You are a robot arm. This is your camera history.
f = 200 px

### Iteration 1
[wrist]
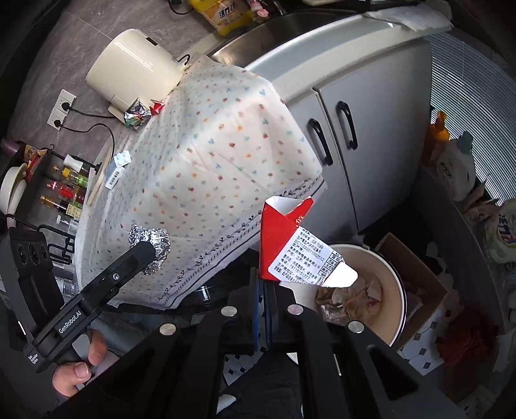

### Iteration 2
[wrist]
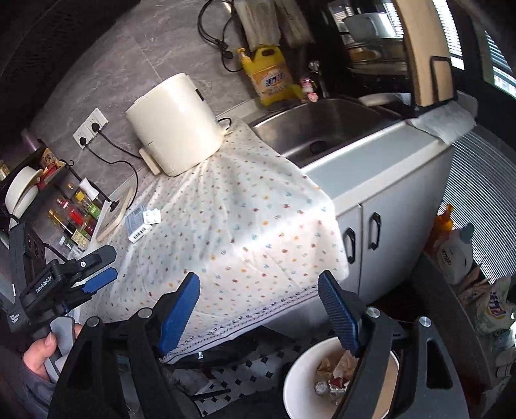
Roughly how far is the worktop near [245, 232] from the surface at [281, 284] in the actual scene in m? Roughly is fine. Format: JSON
{"estimate_m": 0.13}
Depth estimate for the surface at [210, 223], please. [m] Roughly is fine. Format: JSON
{"estimate_m": 0.33}
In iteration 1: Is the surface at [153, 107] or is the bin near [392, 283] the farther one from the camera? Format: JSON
{"estimate": "surface at [153, 107]"}
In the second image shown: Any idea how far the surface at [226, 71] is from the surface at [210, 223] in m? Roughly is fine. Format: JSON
{"estimate_m": 0.58}
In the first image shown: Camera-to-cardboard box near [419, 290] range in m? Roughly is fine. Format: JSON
{"estimate_m": 0.49}
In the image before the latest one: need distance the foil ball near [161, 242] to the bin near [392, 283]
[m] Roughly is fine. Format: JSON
{"estimate_m": 0.33}
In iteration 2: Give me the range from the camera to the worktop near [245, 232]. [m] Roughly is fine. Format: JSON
{"estimate_m": 0.27}
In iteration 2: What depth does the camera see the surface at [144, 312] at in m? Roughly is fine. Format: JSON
{"estimate_m": 0.07}
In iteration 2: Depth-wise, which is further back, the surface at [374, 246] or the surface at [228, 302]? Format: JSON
{"estimate": "surface at [374, 246]"}
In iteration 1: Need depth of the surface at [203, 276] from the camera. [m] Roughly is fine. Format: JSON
{"estimate_m": 0.53}
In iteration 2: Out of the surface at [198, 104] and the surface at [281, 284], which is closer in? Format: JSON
{"estimate": "surface at [281, 284]"}
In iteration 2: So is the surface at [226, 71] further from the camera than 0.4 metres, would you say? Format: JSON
{"estimate": true}
